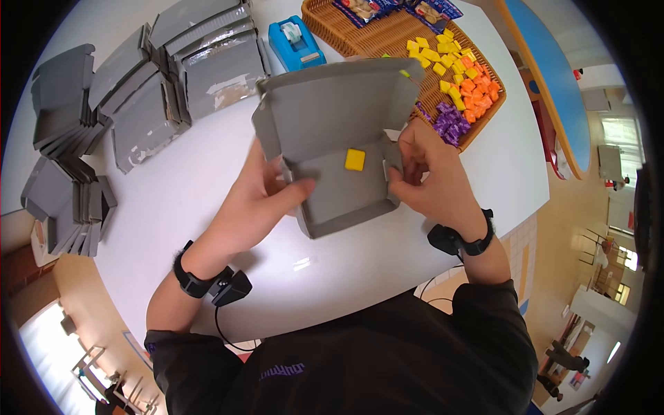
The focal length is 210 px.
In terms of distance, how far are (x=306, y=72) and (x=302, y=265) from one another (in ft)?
0.84

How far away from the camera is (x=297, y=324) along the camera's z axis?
1.054 feet

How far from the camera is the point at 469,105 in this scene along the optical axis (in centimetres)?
26.9

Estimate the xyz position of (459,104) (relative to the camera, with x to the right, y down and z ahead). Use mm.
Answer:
(224, -188, 269)

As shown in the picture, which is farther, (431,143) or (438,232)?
(438,232)

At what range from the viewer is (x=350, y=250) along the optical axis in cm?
31.0

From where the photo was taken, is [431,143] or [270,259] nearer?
[431,143]

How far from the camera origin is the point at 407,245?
315 millimetres

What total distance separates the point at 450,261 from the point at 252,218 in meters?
0.33

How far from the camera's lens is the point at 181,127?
0.24 metres

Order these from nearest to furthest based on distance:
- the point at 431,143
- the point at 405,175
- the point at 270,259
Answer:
the point at 431,143
the point at 405,175
the point at 270,259

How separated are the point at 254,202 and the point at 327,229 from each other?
97mm

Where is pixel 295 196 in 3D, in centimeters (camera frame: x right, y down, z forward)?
(-2.9, -1.9, 20.3)

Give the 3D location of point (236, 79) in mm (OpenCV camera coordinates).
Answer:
(-121, -186, 229)

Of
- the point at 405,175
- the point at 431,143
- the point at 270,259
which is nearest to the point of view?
the point at 431,143

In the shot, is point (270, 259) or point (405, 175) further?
point (270, 259)

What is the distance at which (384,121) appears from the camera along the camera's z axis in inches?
8.24

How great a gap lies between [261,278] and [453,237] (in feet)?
0.96

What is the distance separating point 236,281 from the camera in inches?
9.73

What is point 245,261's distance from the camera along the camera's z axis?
11.97 inches

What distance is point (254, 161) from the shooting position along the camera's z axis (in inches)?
7.97

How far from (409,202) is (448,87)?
9.14 inches

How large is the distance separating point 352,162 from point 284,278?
0.644 ft
